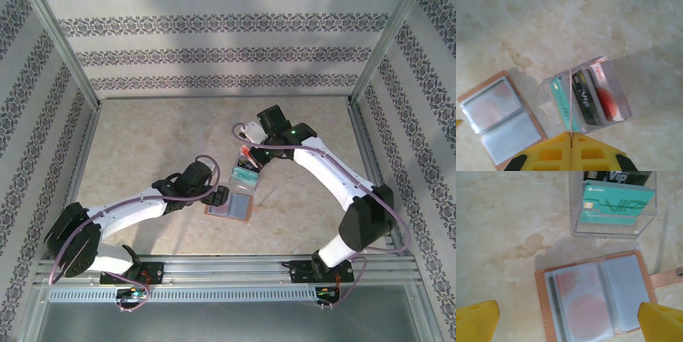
end effector to the white-and-red card @ column 605, row 92 axial ... 10.9cm
tool tip to the dark card @ column 583, row 98 along axis ... 12.6cm
the white-and-red card @ column 605, row 92 left/right from fingers ... Right: 5.1cm
the dark card @ column 583, row 98 horizontal side vs hand ... Right
